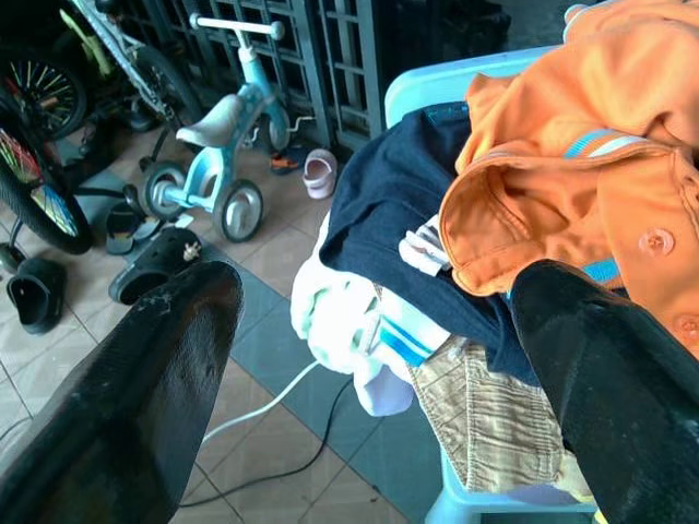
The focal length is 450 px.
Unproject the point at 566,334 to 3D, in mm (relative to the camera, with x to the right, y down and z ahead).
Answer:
(37, 13, 79)

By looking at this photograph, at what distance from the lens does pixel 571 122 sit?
0.717 feet

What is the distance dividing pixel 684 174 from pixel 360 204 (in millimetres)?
173

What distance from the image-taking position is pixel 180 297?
0.076 metres

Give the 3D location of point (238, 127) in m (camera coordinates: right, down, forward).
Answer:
(-0.309, -0.350, 1.157)

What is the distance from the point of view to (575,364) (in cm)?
7.7

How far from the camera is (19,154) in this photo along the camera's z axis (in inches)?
43.93

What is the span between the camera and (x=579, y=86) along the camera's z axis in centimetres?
21.9

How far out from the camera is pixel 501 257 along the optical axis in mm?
222

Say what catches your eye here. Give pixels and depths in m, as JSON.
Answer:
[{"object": "white-and-green cloth", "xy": [350, 317], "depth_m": 0.313}, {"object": "navy garment", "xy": [398, 202], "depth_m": 0.276}]

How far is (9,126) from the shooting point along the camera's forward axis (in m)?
1.105

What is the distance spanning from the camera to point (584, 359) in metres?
0.074

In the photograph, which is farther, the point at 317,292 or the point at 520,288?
the point at 317,292

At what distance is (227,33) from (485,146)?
1306mm

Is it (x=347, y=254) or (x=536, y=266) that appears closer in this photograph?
(x=536, y=266)

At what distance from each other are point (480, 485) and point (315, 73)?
3.743 ft

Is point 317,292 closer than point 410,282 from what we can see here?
No

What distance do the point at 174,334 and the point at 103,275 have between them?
4.165ft
